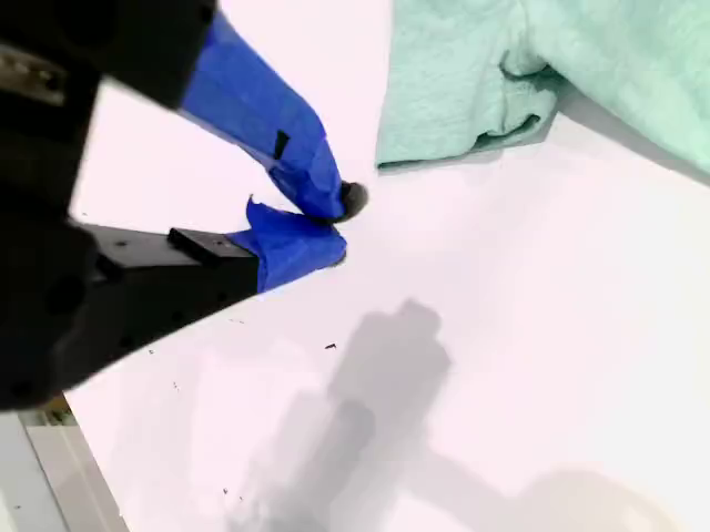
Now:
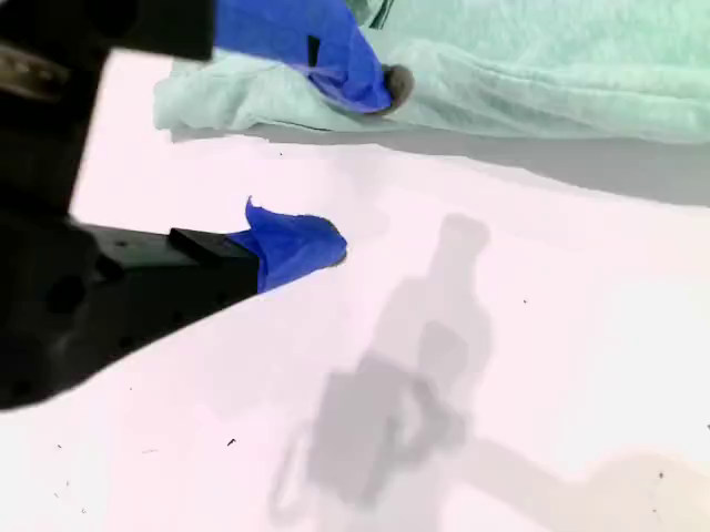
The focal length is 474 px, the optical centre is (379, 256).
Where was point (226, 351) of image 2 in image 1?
[378, 275]
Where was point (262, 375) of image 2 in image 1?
[414, 314]
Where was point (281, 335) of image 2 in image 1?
[450, 280]
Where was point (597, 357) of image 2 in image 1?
out of view
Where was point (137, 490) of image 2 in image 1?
[243, 375]
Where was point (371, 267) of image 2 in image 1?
[600, 242]
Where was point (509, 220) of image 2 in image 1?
out of view
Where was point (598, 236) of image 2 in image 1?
out of view
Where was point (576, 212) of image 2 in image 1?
out of view
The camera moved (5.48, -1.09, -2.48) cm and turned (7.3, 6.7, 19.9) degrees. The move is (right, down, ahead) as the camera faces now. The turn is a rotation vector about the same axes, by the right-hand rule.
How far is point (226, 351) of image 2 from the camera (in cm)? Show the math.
In image 1: (378, 275)
Lens distortion: too large to triangulate
Depth by eye ~ 22.2 cm
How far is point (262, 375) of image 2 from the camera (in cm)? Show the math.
In image 1: (414, 314)
Lens distortion: too large to triangulate
Depth by eye ~ 20.7 cm
